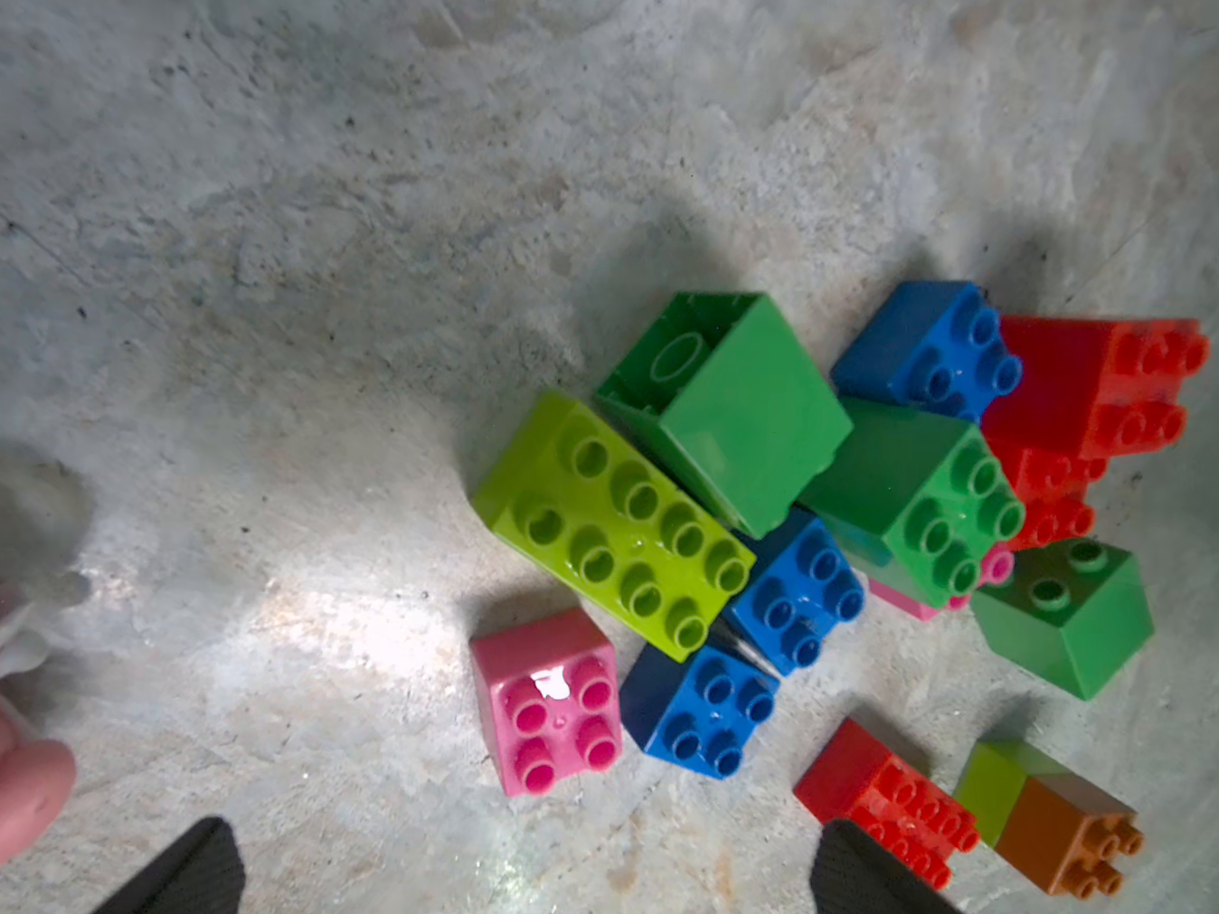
What would you say the width of the pink toy seen at (545, 664) is, in inches? Reply in plain English.
Answer:
A gripper closing on the pink toy seen at (545, 664) needs an opening of about 1.3 in.
What's the depth to the pink toy seen at (545, 664), in inches? Reply in plain English.
Answer:
By my estimate, the pink toy seen at (545, 664) is 5.4 in from the camera.
